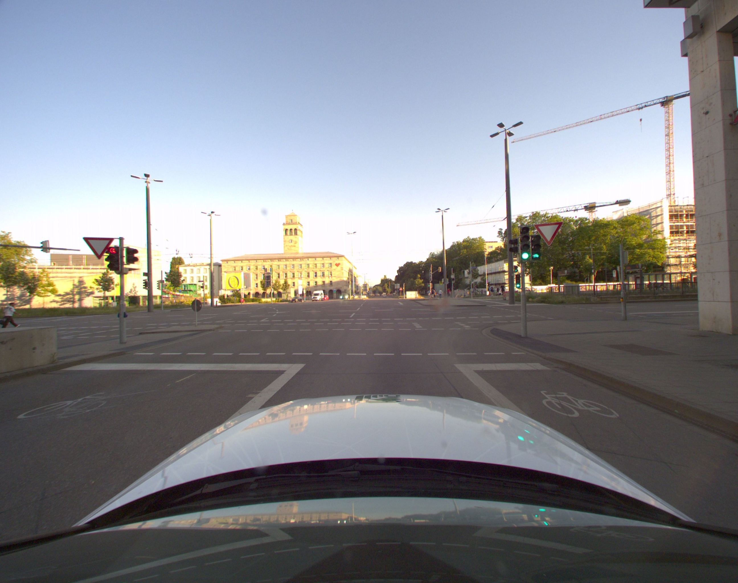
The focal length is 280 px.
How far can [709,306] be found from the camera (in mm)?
8840

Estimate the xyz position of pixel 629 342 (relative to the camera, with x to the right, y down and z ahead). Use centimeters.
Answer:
(720, 146, 779)

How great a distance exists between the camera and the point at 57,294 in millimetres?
54127

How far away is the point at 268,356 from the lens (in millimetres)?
6860

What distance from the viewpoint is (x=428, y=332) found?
1067cm

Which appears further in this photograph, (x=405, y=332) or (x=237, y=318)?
(x=237, y=318)

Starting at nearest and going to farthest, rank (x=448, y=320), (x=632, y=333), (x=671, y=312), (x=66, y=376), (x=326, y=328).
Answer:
(x=66, y=376) < (x=632, y=333) < (x=326, y=328) < (x=448, y=320) < (x=671, y=312)

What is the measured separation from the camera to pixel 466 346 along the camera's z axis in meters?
8.07

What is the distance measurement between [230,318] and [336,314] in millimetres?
7364

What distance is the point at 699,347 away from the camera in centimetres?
684

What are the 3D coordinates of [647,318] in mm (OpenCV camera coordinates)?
(13376, 1374, 13487)

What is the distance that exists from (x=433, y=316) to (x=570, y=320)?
6856 mm

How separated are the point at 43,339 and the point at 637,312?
2452 centimetres

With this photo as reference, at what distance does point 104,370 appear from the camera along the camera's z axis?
19.1 ft

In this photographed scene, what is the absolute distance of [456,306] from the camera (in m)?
23.6

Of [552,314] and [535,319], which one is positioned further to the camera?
[552,314]

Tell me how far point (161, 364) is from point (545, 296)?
2770 cm

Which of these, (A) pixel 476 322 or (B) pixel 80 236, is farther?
(A) pixel 476 322

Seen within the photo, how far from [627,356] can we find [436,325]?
7.17m

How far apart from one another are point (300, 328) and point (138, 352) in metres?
5.90

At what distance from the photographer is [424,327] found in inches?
479

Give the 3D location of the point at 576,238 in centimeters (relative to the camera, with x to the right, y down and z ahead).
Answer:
(5223, -1317, 7133)

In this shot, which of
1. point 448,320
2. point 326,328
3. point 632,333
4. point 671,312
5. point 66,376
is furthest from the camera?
point 671,312
